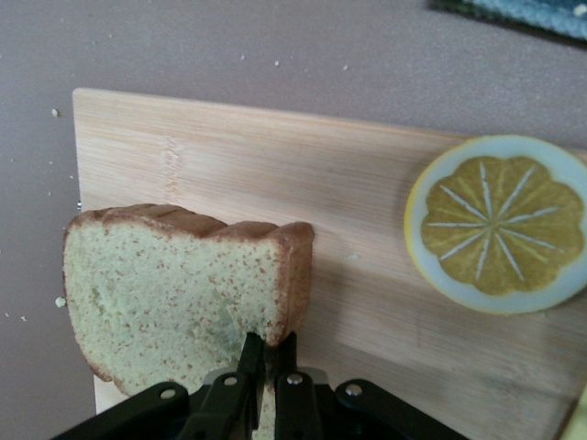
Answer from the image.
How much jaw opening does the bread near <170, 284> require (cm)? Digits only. 8.6
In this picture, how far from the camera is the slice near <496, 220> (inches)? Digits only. 4.4
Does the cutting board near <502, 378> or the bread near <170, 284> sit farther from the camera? bread
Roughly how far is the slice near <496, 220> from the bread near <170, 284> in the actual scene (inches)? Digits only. 5.2
